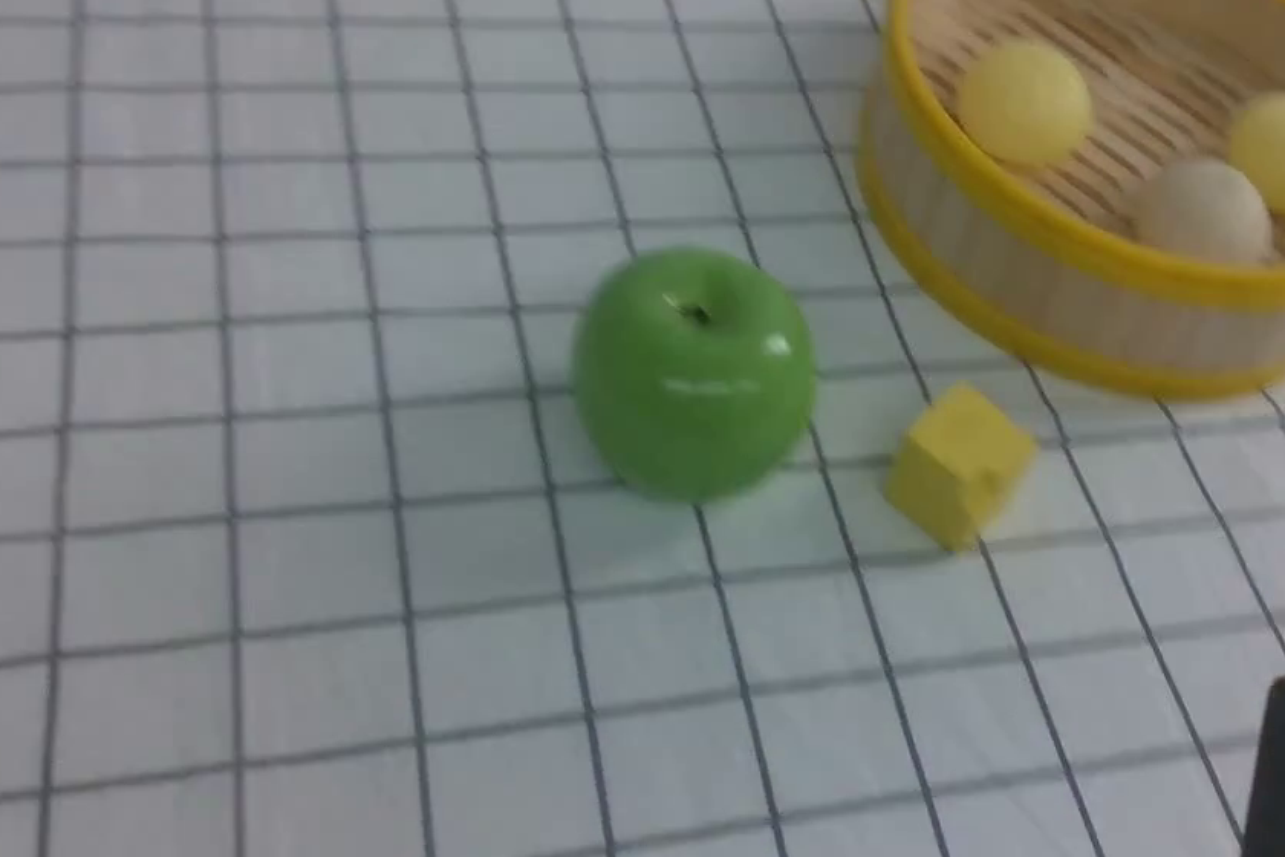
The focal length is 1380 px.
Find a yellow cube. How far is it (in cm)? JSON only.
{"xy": [962, 459], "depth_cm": 47.0}
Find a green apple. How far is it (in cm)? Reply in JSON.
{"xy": [690, 345], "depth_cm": 42.9}
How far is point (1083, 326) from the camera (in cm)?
53.2
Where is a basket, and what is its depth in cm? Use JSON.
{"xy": [1186, 31], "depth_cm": 65.7}
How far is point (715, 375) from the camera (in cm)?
43.0
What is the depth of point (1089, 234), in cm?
50.5
